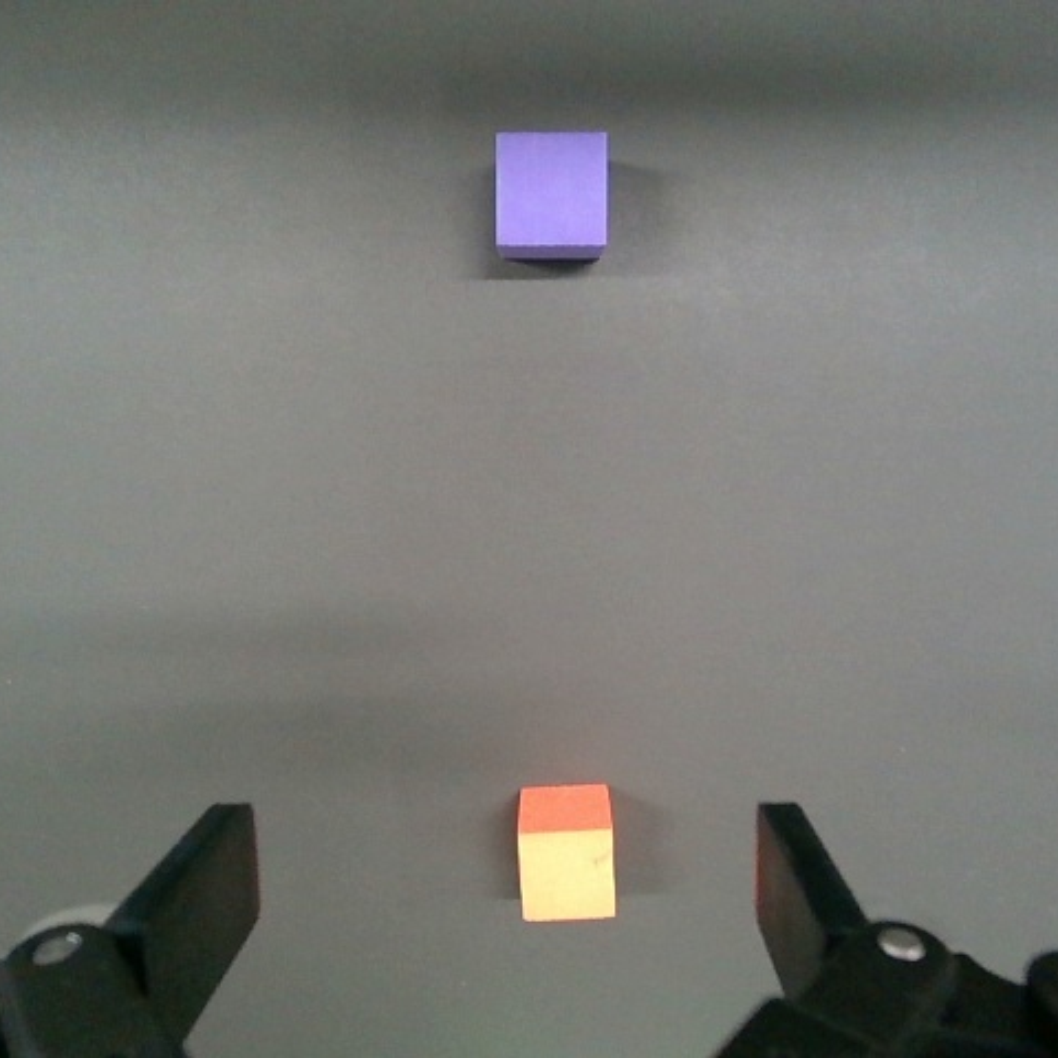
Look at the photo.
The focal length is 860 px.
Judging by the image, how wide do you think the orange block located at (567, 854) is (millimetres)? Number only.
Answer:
62
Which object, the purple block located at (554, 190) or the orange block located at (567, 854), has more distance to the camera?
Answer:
orange block
